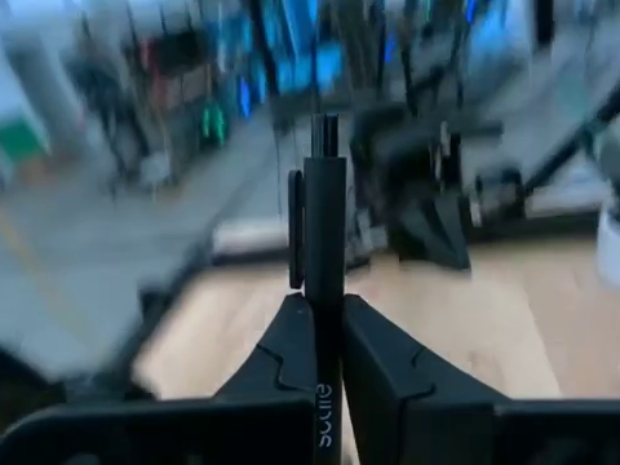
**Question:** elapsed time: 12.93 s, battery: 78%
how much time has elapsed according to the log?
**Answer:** The elapsed time is 12.93 s.

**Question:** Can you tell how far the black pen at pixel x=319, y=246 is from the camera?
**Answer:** about 0.10 m

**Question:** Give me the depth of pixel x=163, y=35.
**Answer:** about 4.23 m

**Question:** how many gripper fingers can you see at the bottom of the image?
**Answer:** two fingers

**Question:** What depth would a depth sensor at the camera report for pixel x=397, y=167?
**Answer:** about 0.39 m

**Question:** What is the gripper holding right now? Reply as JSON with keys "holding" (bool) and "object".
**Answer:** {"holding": true, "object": "black pen"}

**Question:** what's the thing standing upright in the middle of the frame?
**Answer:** It's a black pen with a clip on its side.

